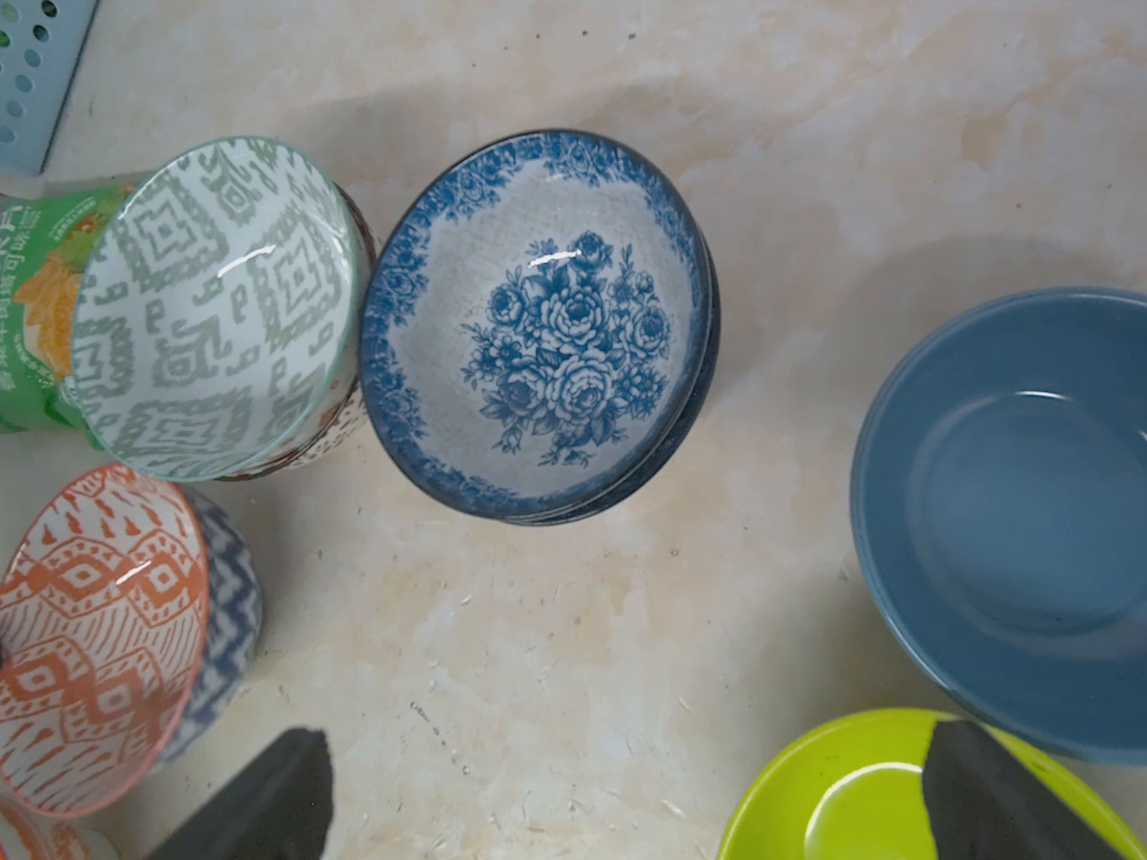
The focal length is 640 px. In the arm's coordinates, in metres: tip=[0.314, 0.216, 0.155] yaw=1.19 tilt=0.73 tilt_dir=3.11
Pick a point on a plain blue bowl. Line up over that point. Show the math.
Plain blue bowl: pixel (1106, 505)
Spot straight below the gripper: (738, 600)
Offset right in the picture ≈ 0.114 m
Offset up in the picture ≈ 0.032 m
Picture right, in the arm's axes = (cos(yaw), sin(yaw)) = (cos(1.19), sin(1.19)) = (0.372, 0.928)
Picture up, in the arm's axes = (-sin(yaw), cos(yaw)) = (-0.928, 0.372)
Move = offset right · picture right + offset up · picture up = 0.114 · (0.372, 0.928) + 0.032 · (-0.928, 0.372) = (0.013, 0.118) m
Target = tip + move = (0.314, 0.216) + (0.013, 0.118) = (0.327, 0.334) m
Distance to move = √(0.013² + 0.118²) = 0.119 m
Already lined up (within 0.02 m)? 0.119 ≥ 0.02, so no
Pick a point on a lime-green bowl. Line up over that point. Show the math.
Lime-green bowl: pixel (827, 843)
Spot straight below the gripper: (738, 600)
Offset right in the picture ≈ 0.027 m
Offset up in the picture ≈ -0.065 m
Picture right, in the arm's axes = (cos(yaw), sin(yaw)) = (cos(1.19), sin(1.19)) = (0.372, 0.928)
Picture up, in the arm's axes = (-sin(yaw), cos(yaw)) = (-0.928, 0.372)
Move = offset right · picture right + offset up · picture up = 0.027 · (0.372, 0.928) + (-0.065) · (-0.928, 0.372) = (0.070, 0.001) m
Target = tip + move = (0.314, 0.216) + (0.070, 0.001) = (0.384, 0.217) m
Distance to move = √(0.070² + 0.001²) = 0.070 m
Already lined up (within 0.02 m)? 0.070 ≥ 0.02, so no
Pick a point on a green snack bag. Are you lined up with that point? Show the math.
Green snack bag: pixel (7, 358)
Spot straight below the gripper: (738, 600)
Offset right in the picture ≈ -0.324 m
Offset up in the picture ≈ 0.089 m
Picture right, in the arm's axes = (cos(yaw), sin(yaw)) = (cos(1.19), sin(1.19)) = (0.372, 0.928)
Picture up, in the arm's axes = (-sin(yaw), cos(yaw)) = (-0.928, 0.372)
Move = offset right · picture right + offset up · picture up = -0.324 · (0.372, 0.928) + 0.089 · (-0.928, 0.372) = (-0.203, -0.268) m
Target = tip + move = (0.314, 0.216) + (-0.203, -0.268) = (0.111, -0.052) m
Distance to move = √((-0.203)² + (-0.268)²) = 0.336 m
Lined up (within 0.02 m)? 0.336 ≥ 0.02, so no
